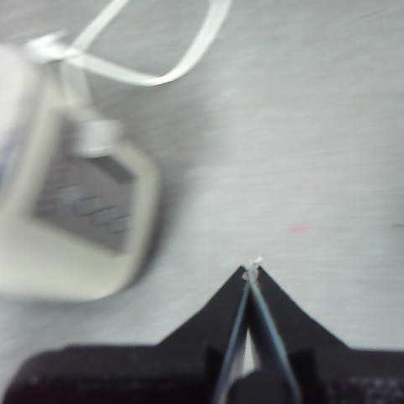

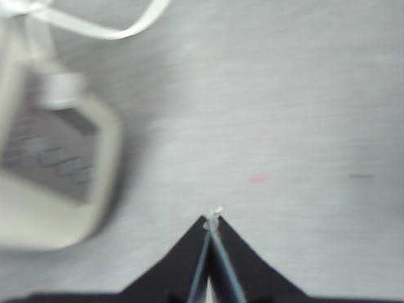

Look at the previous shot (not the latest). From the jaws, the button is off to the left as seen in the photo.
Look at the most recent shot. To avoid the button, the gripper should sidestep right.
